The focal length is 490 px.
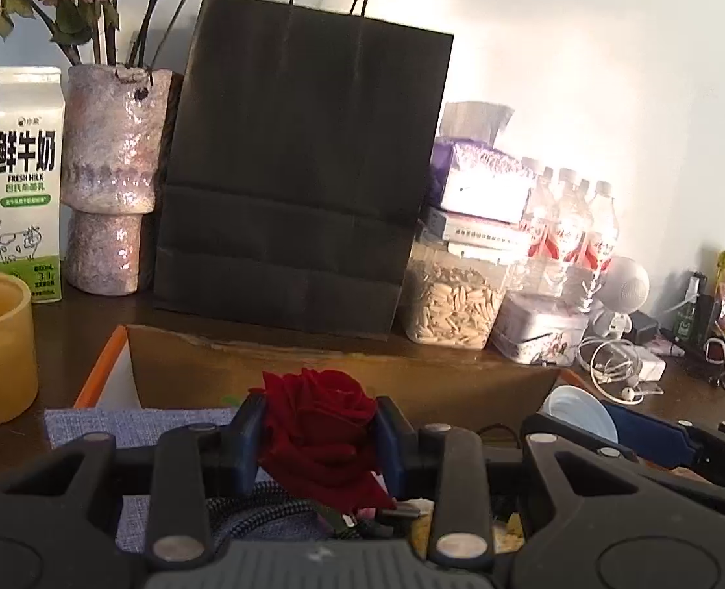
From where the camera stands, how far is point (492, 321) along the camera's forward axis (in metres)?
0.53

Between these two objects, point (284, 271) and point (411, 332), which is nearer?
point (284, 271)

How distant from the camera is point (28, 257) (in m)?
0.38

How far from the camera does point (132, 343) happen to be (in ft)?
0.91

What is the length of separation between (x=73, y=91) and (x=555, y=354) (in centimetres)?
59.5

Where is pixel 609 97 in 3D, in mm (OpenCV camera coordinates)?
(356, -274, 581)

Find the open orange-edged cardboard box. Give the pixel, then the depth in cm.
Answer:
[110, 366], 23.5 cm

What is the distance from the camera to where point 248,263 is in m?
0.47

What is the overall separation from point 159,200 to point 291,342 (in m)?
0.20

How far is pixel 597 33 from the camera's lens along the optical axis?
547 millimetres

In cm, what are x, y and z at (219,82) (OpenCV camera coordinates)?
(-13.3, -20.2, 41.4)

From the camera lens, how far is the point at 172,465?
0.264ft

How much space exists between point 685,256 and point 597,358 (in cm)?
32.2

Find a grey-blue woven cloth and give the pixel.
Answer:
(110,426)

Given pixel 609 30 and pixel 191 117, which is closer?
pixel 191 117

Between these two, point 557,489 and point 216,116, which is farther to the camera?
point 216,116

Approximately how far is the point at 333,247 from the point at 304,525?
326 mm

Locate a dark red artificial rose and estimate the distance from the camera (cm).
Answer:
(320, 441), 13.7 cm

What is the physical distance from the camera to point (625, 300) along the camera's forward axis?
2.048 ft

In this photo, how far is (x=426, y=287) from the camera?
1.665 feet
